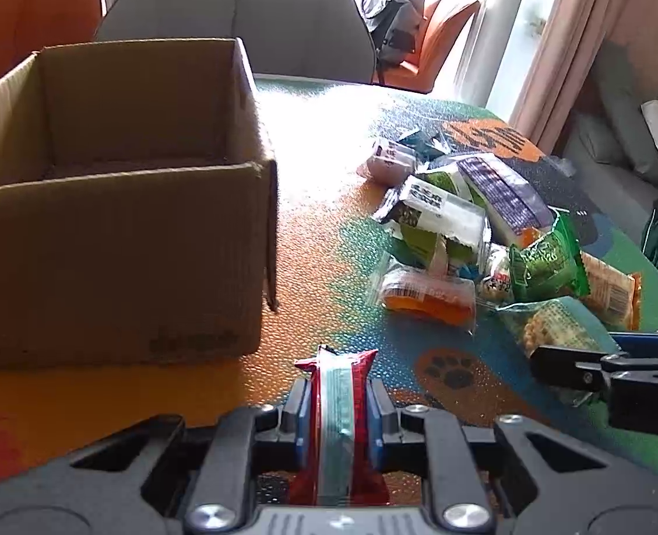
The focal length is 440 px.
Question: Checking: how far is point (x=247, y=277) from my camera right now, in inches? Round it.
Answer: About 6 in from the camera.

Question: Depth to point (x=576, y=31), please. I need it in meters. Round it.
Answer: Somewhere near 1.44 m.

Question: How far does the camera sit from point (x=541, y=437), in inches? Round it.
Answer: Its depth is about 3 in.

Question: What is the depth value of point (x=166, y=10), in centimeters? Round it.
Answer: 59 cm.

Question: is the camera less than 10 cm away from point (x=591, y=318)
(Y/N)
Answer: N

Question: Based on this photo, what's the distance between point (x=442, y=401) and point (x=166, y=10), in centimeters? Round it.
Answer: About 71 cm, straight-line.

